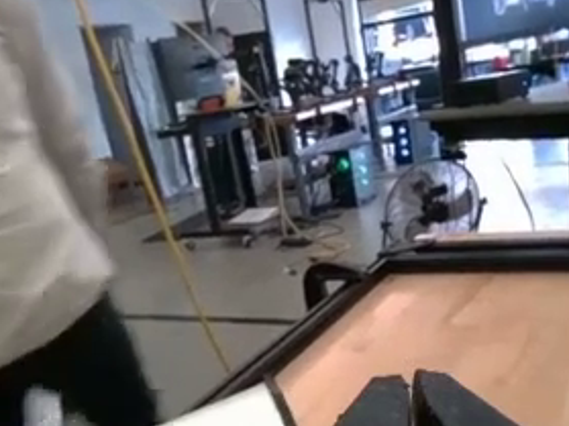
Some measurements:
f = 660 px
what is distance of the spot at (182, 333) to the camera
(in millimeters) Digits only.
3051

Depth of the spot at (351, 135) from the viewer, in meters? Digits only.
4.690

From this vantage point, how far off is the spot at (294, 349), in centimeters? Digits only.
62.7

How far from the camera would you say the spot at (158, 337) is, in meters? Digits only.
3.053

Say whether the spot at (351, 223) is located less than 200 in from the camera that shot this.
Yes

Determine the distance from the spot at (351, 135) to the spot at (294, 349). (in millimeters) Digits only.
4144

